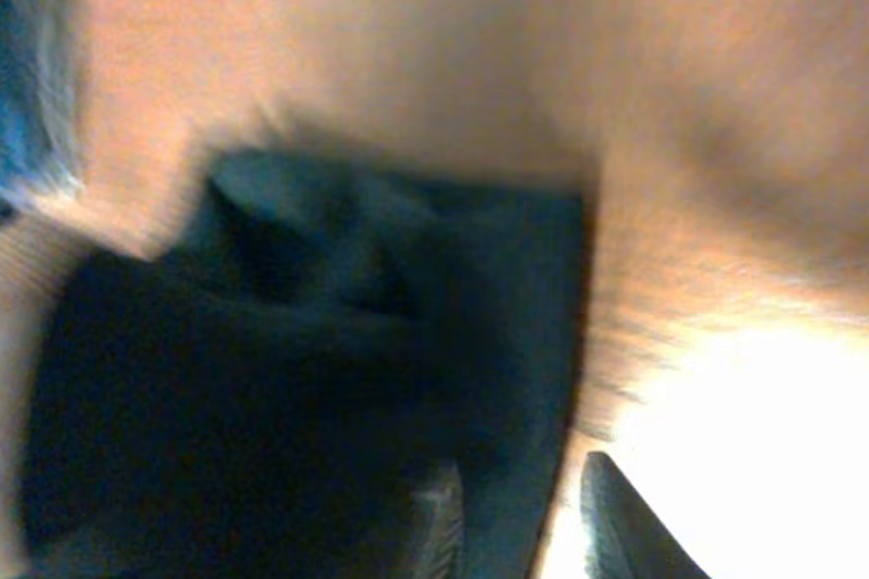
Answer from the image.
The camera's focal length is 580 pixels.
- Relative to the TCP, is the black garment @ (332, 351) off to the right?
= no
- I need the approach-axis distance from the fingertips to the black garment @ (332, 351). Use m. Digits only.
= 0.086
